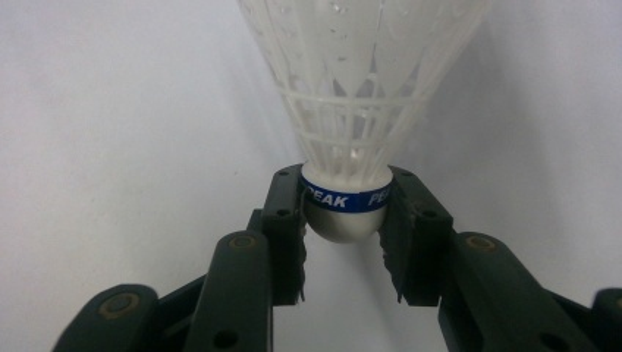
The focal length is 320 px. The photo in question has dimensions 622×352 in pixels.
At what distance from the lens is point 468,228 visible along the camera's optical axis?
130 mm

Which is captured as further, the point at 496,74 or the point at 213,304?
the point at 496,74

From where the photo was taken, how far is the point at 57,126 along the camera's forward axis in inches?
4.98

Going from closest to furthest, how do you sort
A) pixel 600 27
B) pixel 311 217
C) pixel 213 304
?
pixel 213 304 → pixel 311 217 → pixel 600 27

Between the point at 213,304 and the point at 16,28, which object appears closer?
the point at 213,304

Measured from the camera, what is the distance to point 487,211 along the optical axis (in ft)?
0.422

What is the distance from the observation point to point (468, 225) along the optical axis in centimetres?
13.0

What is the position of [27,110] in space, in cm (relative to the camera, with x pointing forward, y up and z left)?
(12.6, 2.6, 11.2)

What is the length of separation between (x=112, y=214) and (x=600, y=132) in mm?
198

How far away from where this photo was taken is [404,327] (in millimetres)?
139

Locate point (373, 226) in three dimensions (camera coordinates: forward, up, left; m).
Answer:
(0.078, -0.012, -0.015)

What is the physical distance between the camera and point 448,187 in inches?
5.01

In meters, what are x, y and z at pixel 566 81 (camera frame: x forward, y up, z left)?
(0.118, 0.035, -0.096)

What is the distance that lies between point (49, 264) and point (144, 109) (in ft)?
0.272

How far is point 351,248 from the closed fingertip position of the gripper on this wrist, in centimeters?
3.3

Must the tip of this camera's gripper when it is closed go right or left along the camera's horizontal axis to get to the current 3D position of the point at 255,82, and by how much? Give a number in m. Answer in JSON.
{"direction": "left", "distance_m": 0.030}

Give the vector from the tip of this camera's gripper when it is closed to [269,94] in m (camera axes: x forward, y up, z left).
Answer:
(0.010, 0.038, 0.025)

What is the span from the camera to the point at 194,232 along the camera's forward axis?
13.4 centimetres

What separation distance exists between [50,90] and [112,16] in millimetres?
38

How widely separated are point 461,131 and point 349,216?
0.249ft

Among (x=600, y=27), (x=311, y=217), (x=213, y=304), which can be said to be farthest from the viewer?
(x=600, y=27)

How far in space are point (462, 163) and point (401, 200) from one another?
64mm

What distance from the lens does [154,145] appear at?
12.7 cm

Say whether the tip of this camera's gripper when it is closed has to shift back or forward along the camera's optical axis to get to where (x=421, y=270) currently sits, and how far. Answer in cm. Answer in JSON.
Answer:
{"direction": "back", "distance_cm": 4.2}

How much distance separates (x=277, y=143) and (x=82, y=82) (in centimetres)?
7.9

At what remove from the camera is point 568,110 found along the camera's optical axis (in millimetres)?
120
